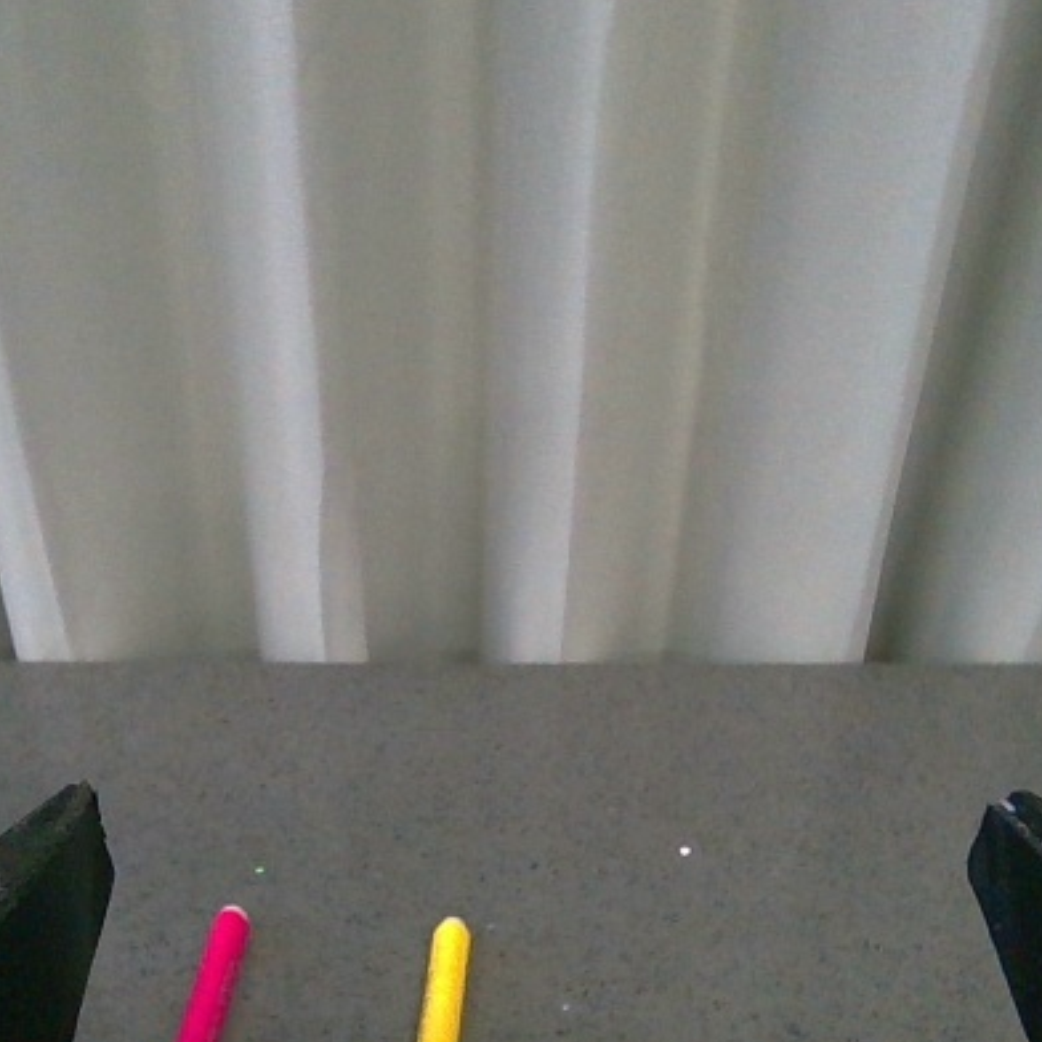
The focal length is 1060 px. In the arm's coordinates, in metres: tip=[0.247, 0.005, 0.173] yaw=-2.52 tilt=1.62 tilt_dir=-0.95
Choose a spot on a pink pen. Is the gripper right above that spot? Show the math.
Pink pen: at (213, 984)
Going straight down, the gripper lands: below the image
Gap right in the image: about -0.105 m
Gap up in the image: about 0.222 m
Image right, in the arm's axes = (cos(yaw), sin(yaw)) = (cos(-2.52), sin(-2.52)) = (-0.813, -0.582)
Image up, in the arm's axes = (-sin(yaw), cos(yaw)) = (0.582, -0.813)
Move = gap right * image right + gap up * image up = -0.105 * (-0.813, -0.582) + 0.222 * (0.582, -0.813) = (0.215, -0.119) m
Target = tip + move = (0.247, 0.005) + (0.215, -0.119) = (0.462, -0.114) m
Distance to move = sqrt(0.215^2 + (-0.119)^2) = 0.246 m
Lined up (within 0.02 m)? 0.246 >= 0.02, so no
